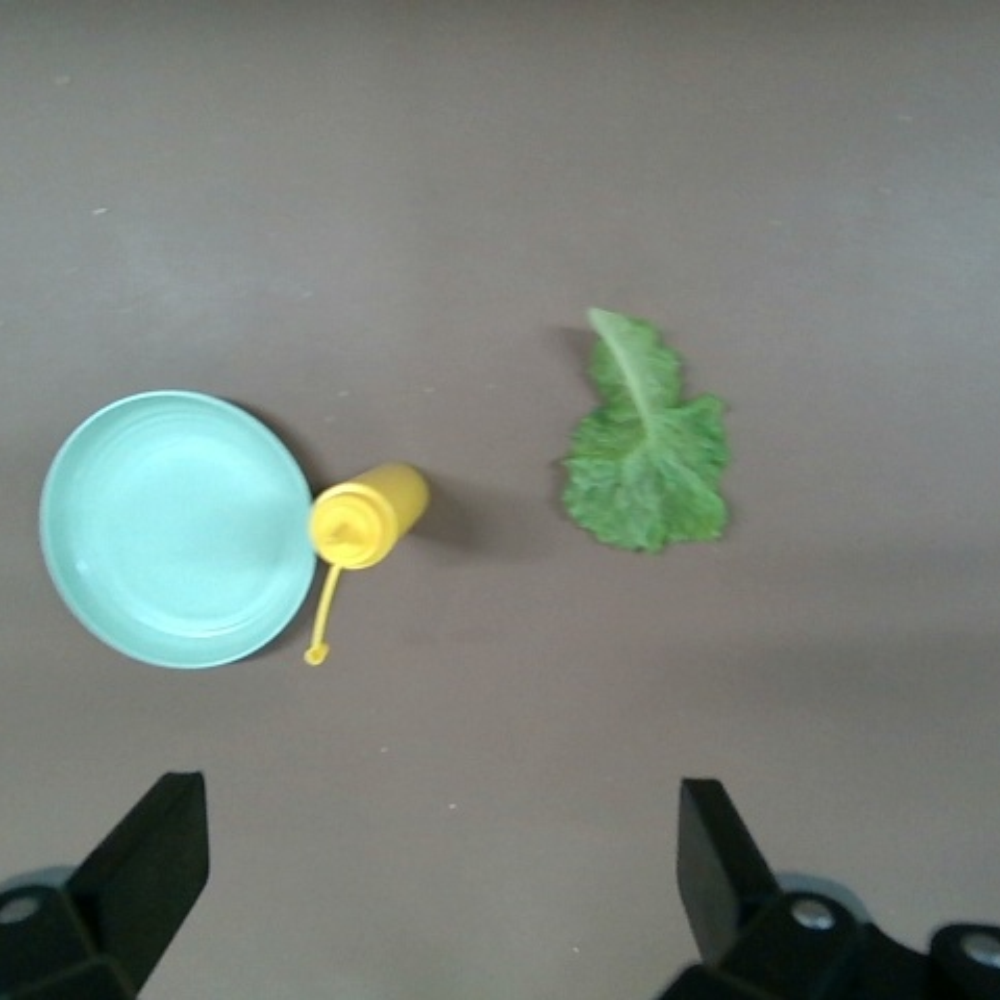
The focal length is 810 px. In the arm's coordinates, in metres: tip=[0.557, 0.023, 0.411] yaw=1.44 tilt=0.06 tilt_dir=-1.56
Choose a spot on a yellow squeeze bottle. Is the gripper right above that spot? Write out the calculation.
Yellow squeeze bottle: pixel (361, 515)
Where the gripper would land: (519, 515)
Error right in the image ≈ -0.077 m
Error up in the image ≈ 0.021 m
Image right, in the arm's axes = (cos(yaw), sin(yaw)) = (cos(1.44), sin(1.44)) = (0.130, 0.991)
Image up, in the arm's axes = (-sin(yaw), cos(yaw)) = (-0.991, 0.130)
Move = error right · image right + error up · image up = -0.077 · (0.130, 0.991) + 0.021 · (-0.991, 0.130) = (-0.031, -0.074) m
New position = tip + move = (0.557, 0.023) + (-0.031, -0.074) = (0.526, -0.051) m
Length of the move = √((-0.031)² + (-0.074)²) = 0.080 m
Lined up (within 0.02 m)? 0.080 ≥ 0.02, so no
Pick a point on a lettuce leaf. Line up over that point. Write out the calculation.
Lettuce leaf: pixel (648, 457)
Where the gripper would land: (519, 515)
Error right in the image ≈ 0.087 m
Error up in the image ≈ 0.042 m
Image right, in the arm's axes = (cos(yaw), sin(yaw)) = (cos(1.44), sin(1.44)) = (0.130, 0.991)
Image up, in the arm's axes = (-sin(yaw), cos(yaw)) = (-0.991, 0.130)
Move = error right · image right + error up · image up = 0.087 · (0.130, 0.991) + 0.042 · (-0.991, 0.130) = (-0.030, 0.092) m
New position = tip + move = (0.557, 0.023) + (-0.030, 0.092) = (0.527, 0.115) m
Length of the move = √((-0.030)² + 0.092²) = 0.097 m
Already lined up (within 0.02 m)? 0.097 ≥ 0.02, so no
